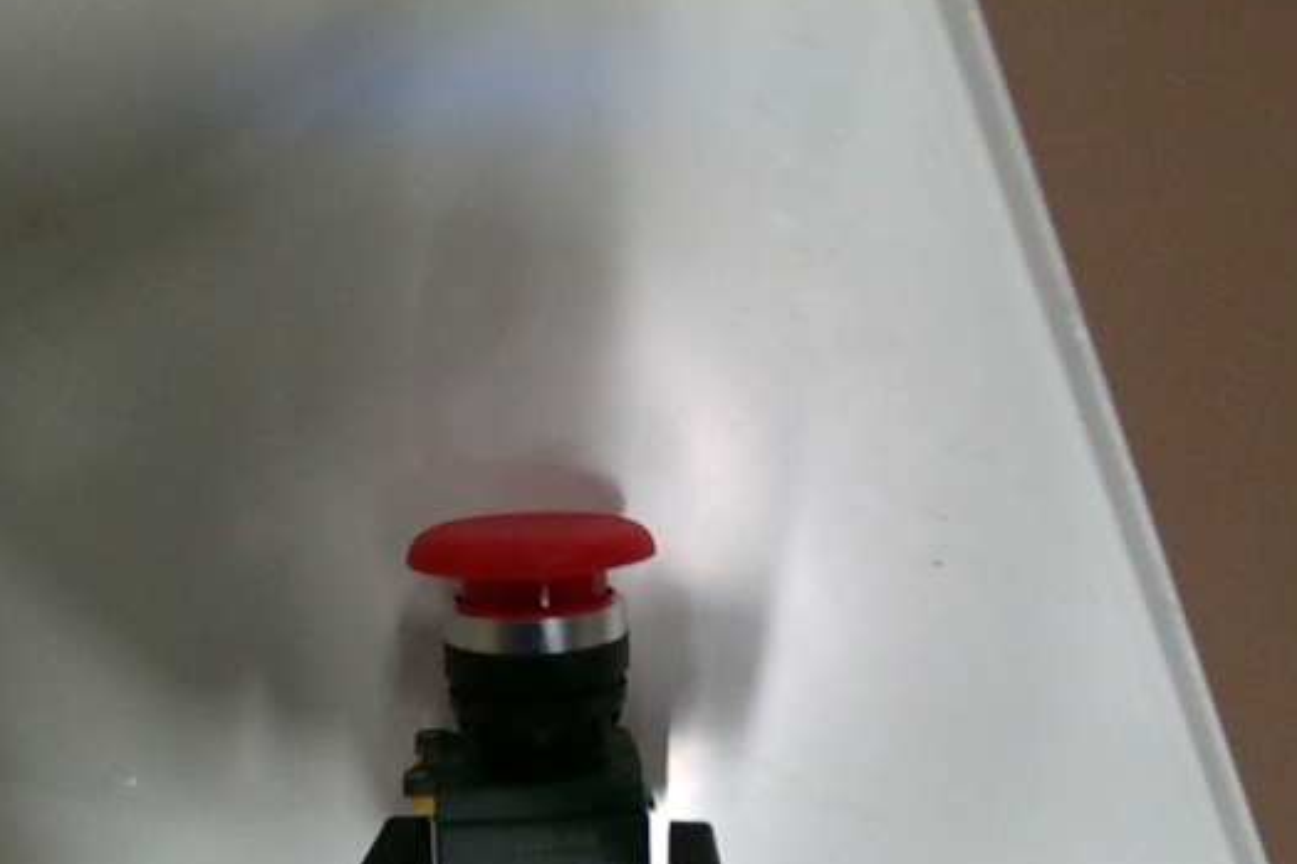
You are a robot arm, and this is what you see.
[INFO] longest side of the red cap: 3 centimeters.
[INFO] range to the red cap: 14 centimeters.
